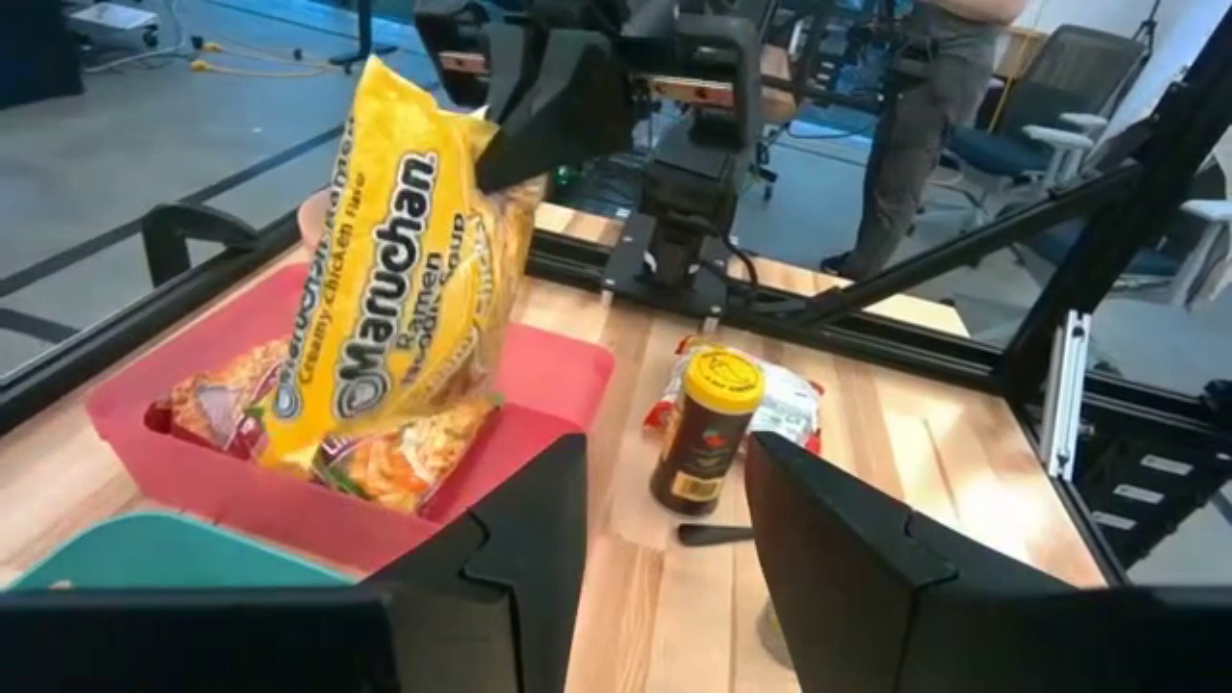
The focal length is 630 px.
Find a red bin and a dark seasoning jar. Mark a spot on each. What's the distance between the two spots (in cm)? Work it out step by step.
Red bin: at (135, 412), depth ≈ 34.8 cm
Dark seasoning jar: at (701, 428), depth ≈ 37.6 cm
Difference across the image ≈ 32.3 cm
Depth difference = 37.6 - 34.8 = 2.8 cm
Total distance = sqrt(difference across the image^2 + depth difference^2) = sqrt(32.3^2 + 2.8^2) = 32.4 cm
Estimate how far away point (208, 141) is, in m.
2.737
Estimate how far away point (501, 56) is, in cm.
28.5
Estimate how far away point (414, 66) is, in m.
3.893
